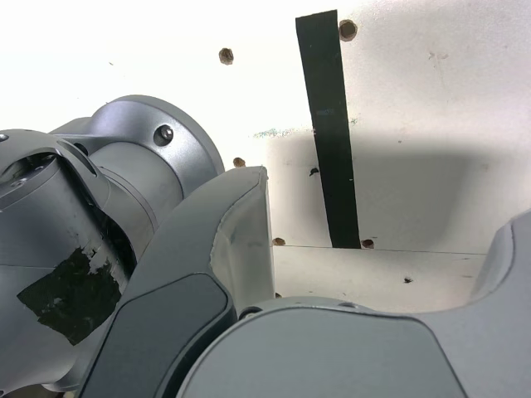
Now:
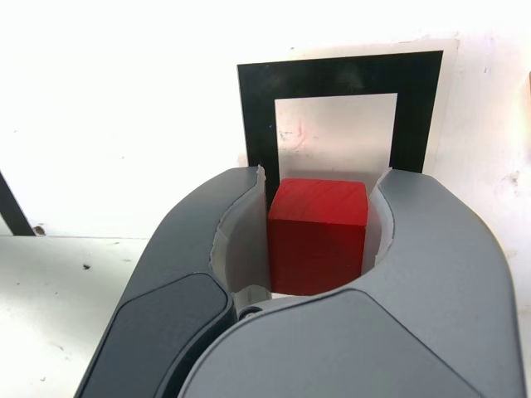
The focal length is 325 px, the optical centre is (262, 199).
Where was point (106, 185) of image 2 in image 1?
[493, 198]
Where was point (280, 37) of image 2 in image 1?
out of view
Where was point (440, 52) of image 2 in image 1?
out of view
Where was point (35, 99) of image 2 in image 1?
[451, 104]
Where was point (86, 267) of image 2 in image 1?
[407, 281]
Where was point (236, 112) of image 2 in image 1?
out of view
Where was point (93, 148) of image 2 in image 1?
[502, 157]
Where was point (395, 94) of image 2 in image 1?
out of view
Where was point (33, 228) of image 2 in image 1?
[361, 241]
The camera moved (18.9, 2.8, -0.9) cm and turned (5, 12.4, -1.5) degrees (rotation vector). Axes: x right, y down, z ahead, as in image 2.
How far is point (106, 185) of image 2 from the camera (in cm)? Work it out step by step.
Same point in image 1: (493, 198)
Lens distortion: small
With the camera's turn undone = (493, 198) rotated by (-5, -12.4, 1.5) degrees = (400, 230)
Shift in x = 400 - 106 = 294 px
Pixels from centre = 400 - 262 = 138 px
Depth = (focal length × move right - pixels from centre × move ahead) / shift = (325 × 18.9 - 138 × (-0.9)) / 294 = (6142.5 - (-124.2)) / 294 = 6266.7 / 294 = 21.3 cm
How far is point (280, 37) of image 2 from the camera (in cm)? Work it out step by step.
Same point in image 1: out of view, so can't triangulate
Depth ≈ 15.4 cm
